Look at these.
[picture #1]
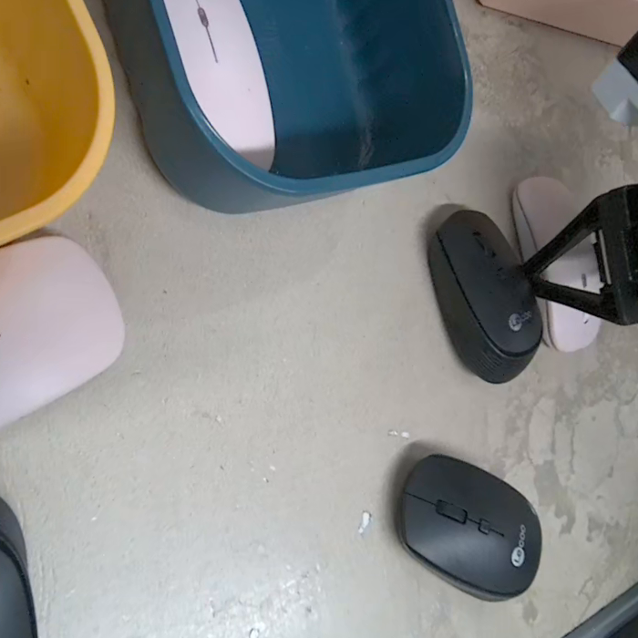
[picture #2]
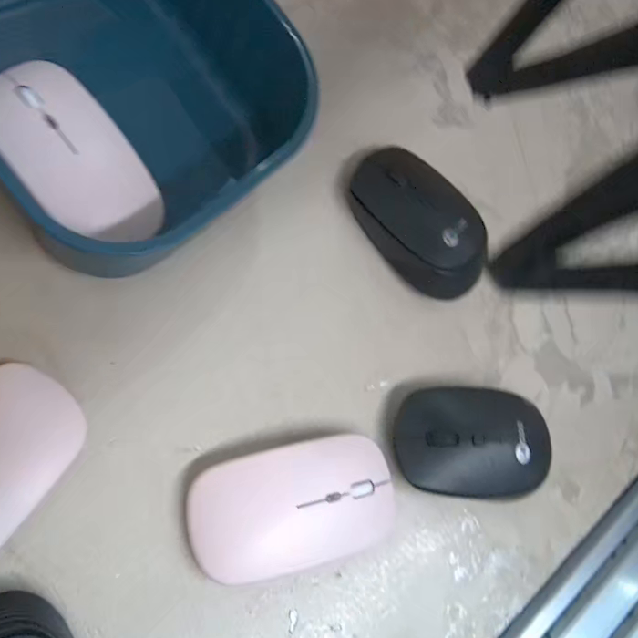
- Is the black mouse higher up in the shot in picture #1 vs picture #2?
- No.
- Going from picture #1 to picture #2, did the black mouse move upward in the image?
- Yes.
